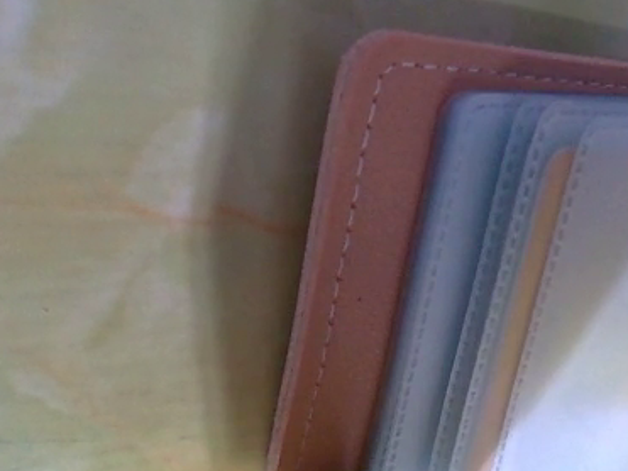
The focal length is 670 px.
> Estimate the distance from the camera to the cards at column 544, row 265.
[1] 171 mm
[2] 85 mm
[2] 85 mm
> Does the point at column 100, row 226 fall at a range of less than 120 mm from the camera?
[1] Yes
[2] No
[1] Yes
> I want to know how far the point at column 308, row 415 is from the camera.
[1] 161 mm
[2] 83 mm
[2] 83 mm
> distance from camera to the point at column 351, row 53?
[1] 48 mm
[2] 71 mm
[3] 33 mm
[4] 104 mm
[2] 71 mm
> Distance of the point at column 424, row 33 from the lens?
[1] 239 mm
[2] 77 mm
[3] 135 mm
[2] 77 mm
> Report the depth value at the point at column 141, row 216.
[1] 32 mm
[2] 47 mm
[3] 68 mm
[3] 68 mm
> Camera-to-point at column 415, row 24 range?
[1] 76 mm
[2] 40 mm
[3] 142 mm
[1] 76 mm
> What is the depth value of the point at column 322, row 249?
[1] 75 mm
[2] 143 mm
[1] 75 mm
